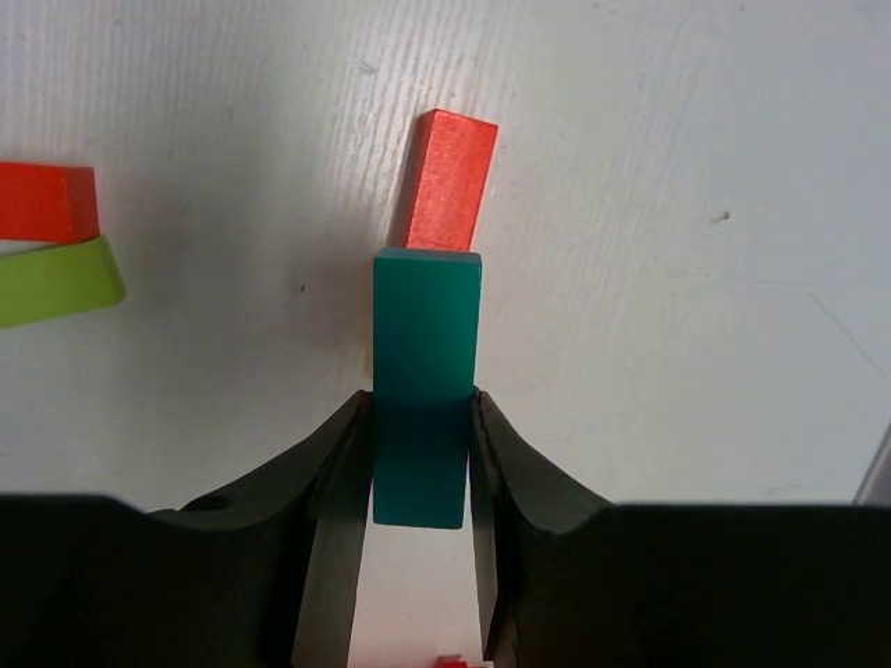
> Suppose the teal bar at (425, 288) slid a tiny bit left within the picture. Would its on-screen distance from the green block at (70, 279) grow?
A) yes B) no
B
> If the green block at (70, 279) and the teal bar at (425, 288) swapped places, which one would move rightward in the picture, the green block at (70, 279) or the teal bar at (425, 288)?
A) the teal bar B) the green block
B
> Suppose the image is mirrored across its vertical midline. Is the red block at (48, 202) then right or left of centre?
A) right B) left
A
